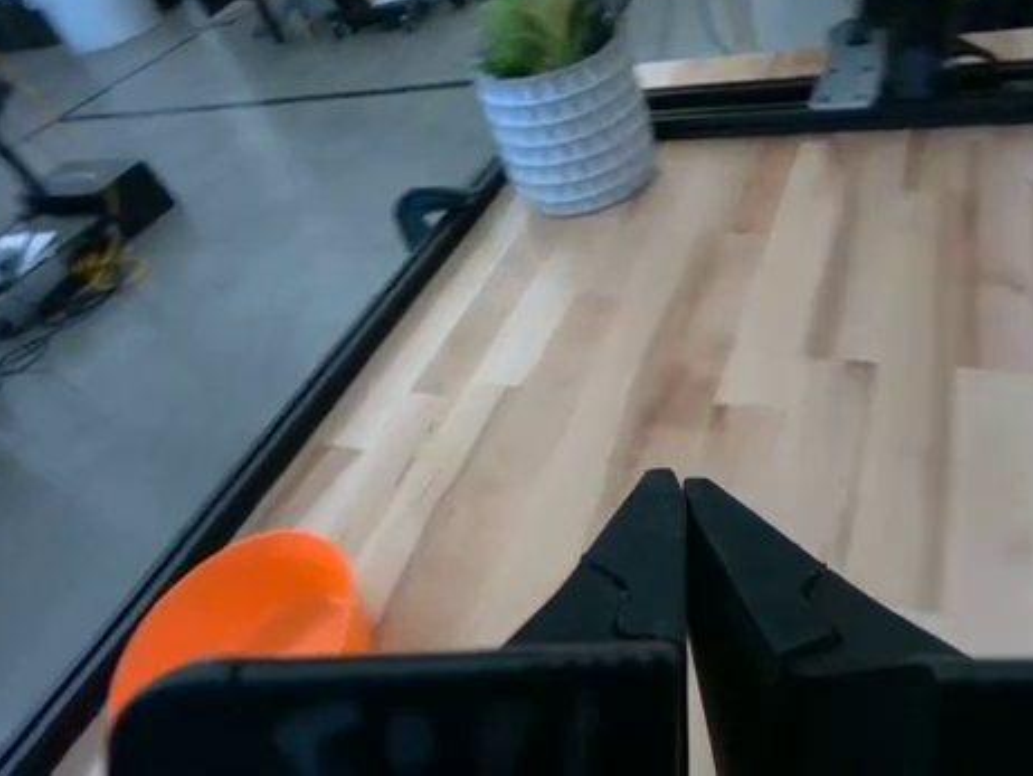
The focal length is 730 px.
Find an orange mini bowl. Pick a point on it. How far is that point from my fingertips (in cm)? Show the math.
Where the fingertips would meet: pixel (690, 506), depth: about 11.0 cm
Orange mini bowl: pixel (262, 604), depth: about 38.9 cm
Forward = object depth - fingertip depth = 38.9 - 11.0 = 27.9 cm
Right of the fingertips: about -20.5 cm
Down from the fingertips: about 10.2 cm
Total distance = sqrt(forward^2 + right^2 + down^2) = sqrt(27.9^2 + (-20.5)^2 + 10.2^2) = 36.1 cm
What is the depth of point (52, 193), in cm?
287.8
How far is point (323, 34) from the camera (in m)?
4.334
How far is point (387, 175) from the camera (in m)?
2.795
